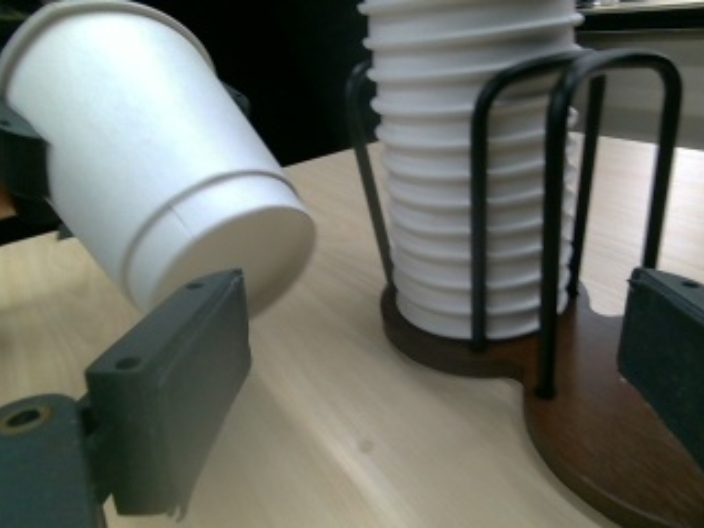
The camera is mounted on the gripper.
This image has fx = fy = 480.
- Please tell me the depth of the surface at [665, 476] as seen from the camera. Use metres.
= 0.142
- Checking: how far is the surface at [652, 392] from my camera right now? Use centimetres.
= 8.5
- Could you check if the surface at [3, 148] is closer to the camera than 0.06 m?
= No
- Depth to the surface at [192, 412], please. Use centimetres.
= 7.5
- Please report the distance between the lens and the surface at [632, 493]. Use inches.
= 5.5
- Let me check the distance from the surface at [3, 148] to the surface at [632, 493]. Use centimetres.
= 21.8
